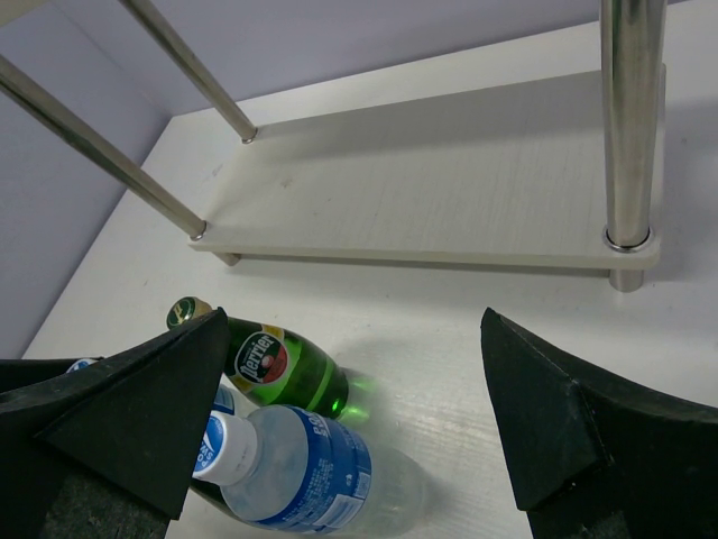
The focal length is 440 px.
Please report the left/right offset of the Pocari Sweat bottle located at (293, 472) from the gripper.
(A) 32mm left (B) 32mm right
A
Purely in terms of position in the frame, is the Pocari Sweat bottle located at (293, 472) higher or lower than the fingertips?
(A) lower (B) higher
A
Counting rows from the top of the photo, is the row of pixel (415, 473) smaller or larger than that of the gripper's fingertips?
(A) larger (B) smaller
A
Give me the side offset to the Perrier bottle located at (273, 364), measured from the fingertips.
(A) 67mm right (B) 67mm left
B
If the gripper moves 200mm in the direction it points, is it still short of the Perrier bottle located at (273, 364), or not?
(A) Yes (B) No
B
